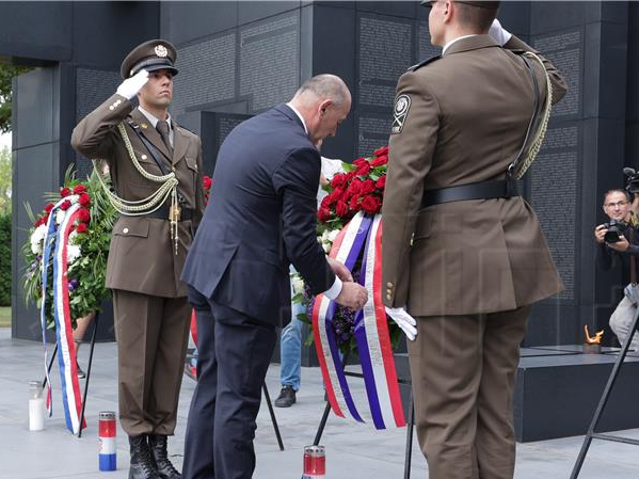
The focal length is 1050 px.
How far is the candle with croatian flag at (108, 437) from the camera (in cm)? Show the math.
Opposite edges: (107, 410), (107, 471)
True span ~ 31.4 cm
Span in the image = 471 - 410 = 61 px
Depth = focal length * true span / span in the image = 1050 * 31.4 / 61 = 540.5 cm
